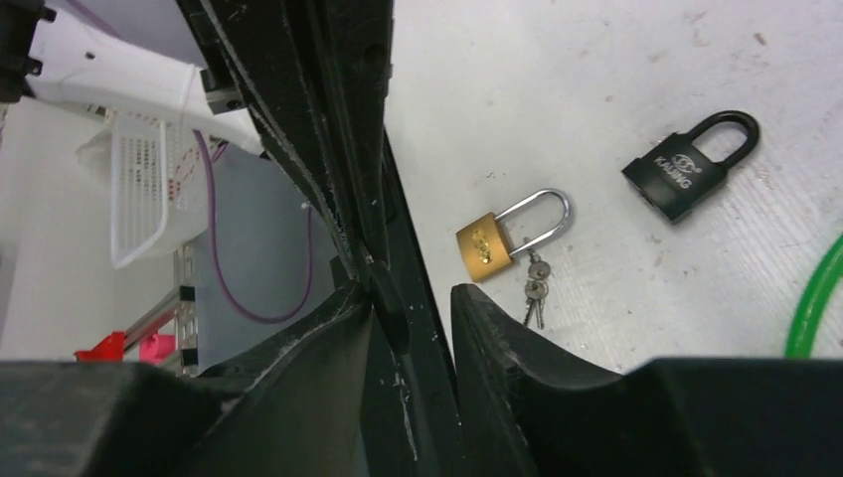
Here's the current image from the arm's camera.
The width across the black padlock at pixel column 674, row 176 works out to 50 mm.
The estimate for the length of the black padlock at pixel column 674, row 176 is 91 mm.
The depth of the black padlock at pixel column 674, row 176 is 317 mm.
